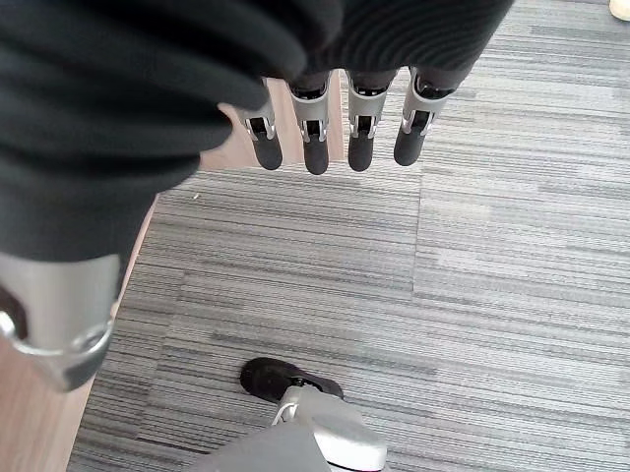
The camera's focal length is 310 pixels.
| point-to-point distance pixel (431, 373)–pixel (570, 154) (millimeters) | 509 |
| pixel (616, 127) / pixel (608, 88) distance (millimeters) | 98 |
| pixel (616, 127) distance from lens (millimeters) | 616 |
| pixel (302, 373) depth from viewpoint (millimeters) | 508 |
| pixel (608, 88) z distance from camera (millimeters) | 641 |
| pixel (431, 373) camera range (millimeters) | 529 |
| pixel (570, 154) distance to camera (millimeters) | 610 |
